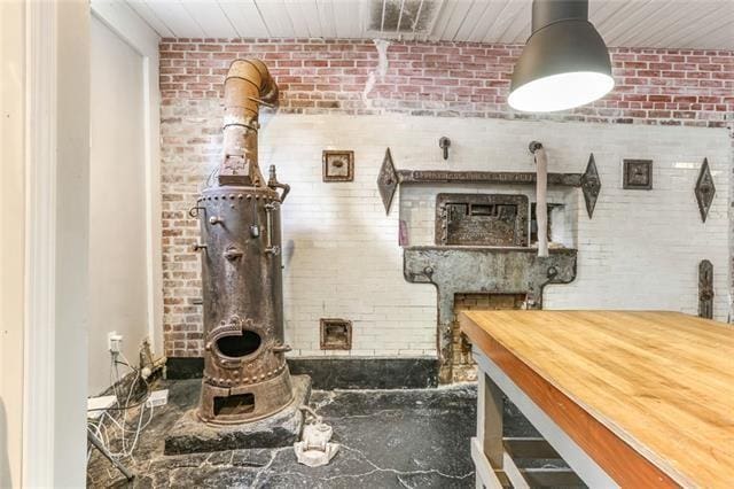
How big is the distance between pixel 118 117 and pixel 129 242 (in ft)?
3.02

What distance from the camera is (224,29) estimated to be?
9.32ft

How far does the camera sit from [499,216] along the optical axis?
3.19 metres

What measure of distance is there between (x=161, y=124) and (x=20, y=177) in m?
2.49

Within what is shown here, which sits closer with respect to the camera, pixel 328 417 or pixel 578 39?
pixel 578 39

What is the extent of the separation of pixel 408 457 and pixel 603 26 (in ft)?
11.3

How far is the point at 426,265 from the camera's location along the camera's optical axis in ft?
9.82

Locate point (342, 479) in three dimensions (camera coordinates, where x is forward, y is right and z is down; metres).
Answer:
(1.87, -0.13, 1.26)

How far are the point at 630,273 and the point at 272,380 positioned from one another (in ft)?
10.2

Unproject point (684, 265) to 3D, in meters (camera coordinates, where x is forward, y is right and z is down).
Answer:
(3.08, 2.80, 0.19)

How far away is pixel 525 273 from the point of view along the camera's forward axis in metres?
3.03

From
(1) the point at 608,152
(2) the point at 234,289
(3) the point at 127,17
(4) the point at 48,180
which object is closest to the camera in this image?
(4) the point at 48,180

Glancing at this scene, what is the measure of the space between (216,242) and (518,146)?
254cm

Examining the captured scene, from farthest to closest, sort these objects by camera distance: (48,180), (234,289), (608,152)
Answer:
(608,152) → (234,289) → (48,180)

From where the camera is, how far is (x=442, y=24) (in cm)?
275

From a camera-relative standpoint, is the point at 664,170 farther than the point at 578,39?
Yes

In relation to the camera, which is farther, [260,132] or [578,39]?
[260,132]

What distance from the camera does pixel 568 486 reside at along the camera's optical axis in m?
1.48

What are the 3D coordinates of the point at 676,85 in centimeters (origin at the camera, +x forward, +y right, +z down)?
(309, 273, -140)

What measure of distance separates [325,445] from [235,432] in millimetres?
545

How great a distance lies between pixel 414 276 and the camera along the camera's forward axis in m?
2.99

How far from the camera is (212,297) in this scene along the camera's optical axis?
2.18 metres

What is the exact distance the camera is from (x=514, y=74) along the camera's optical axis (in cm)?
163
